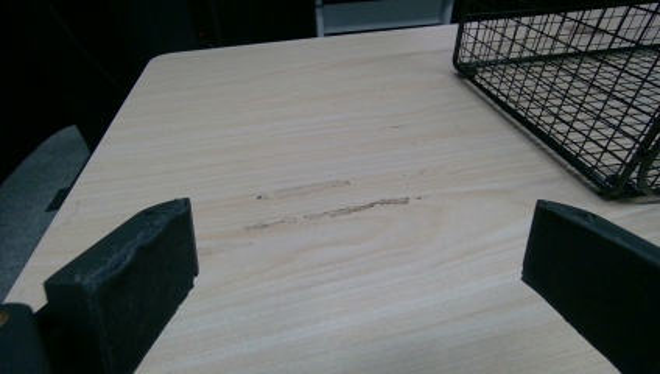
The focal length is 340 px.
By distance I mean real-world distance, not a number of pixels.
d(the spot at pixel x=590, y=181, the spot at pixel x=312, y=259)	7.0 in
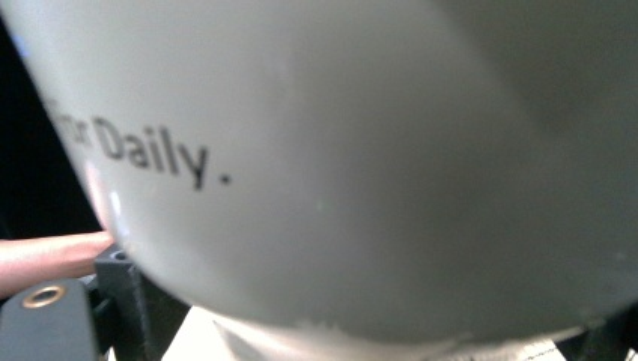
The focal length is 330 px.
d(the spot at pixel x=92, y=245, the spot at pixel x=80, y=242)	0.5 in
